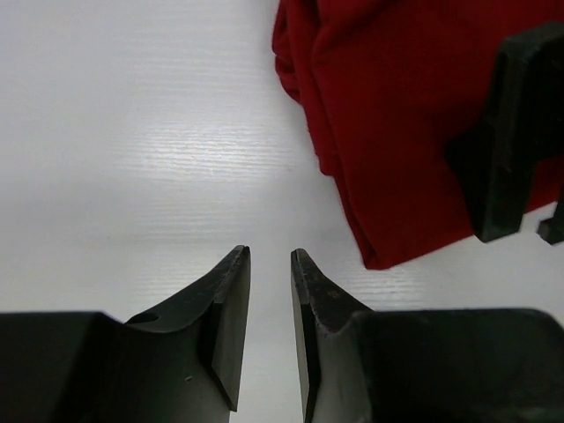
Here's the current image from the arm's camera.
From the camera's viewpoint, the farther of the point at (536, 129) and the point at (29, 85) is the point at (29, 85).
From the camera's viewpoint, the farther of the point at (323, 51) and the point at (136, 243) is the point at (136, 243).
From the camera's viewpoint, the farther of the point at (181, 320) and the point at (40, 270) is the point at (40, 270).
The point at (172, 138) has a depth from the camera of 23.4 centimeters.
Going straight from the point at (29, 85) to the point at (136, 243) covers 12.7 centimeters.
